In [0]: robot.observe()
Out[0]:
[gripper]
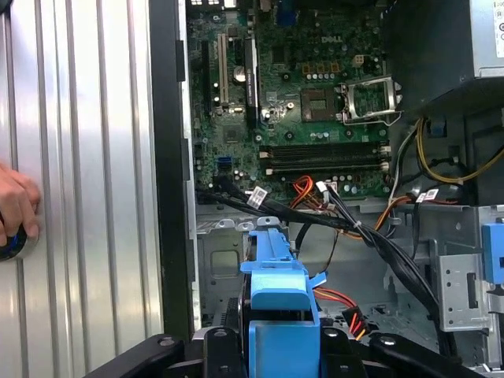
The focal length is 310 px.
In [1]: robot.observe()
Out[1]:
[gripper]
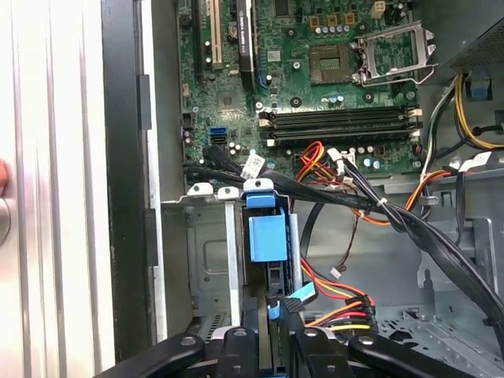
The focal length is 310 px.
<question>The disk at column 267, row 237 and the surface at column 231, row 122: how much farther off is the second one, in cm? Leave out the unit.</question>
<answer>14.6</answer>
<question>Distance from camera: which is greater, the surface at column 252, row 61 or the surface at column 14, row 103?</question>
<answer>surface at column 14, row 103</answer>
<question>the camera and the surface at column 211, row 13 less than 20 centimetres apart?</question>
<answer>no</answer>
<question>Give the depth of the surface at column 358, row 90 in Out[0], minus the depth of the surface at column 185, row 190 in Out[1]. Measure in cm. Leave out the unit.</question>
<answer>6.3</answer>
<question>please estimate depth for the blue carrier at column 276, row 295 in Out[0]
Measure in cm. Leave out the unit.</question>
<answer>10.6</answer>
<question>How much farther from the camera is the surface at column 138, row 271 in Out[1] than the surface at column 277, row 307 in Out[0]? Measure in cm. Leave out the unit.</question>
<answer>6.0</answer>
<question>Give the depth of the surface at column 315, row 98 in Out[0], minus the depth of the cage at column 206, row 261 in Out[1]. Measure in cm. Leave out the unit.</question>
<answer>5.6</answer>
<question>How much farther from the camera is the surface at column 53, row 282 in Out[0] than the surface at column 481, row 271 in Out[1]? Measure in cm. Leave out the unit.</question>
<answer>9.7</answer>
